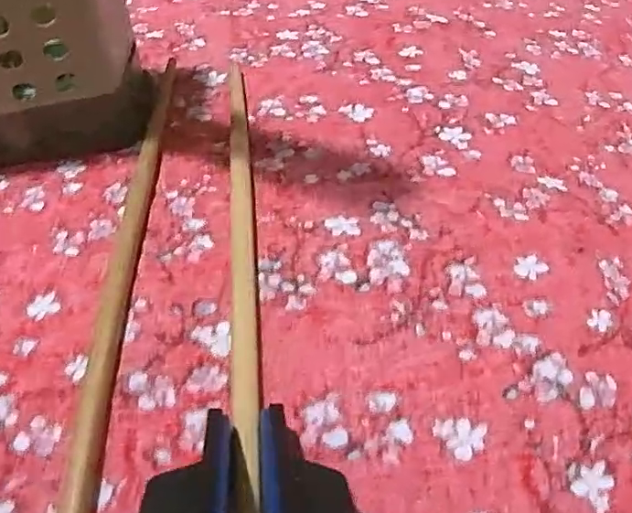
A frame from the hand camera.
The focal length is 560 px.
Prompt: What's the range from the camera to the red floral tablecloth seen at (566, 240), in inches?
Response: about 6.6 in

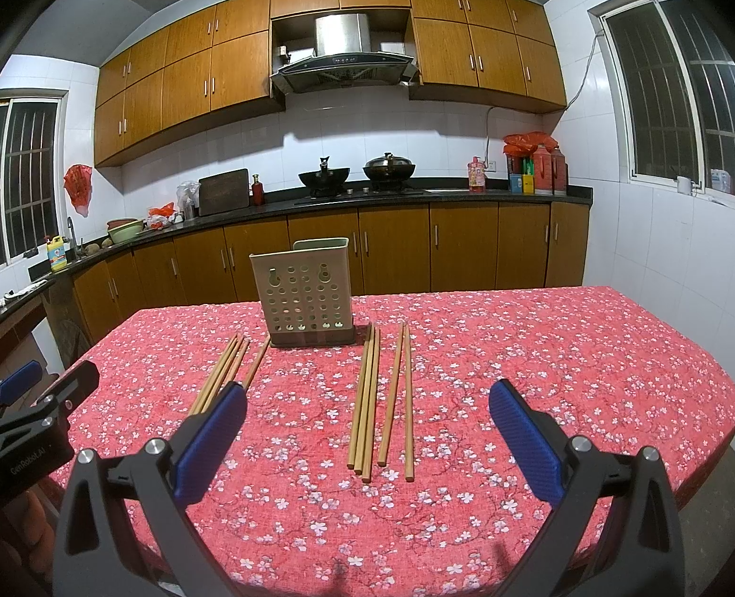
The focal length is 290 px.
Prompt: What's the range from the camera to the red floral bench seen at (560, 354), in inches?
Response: about 13.4 in

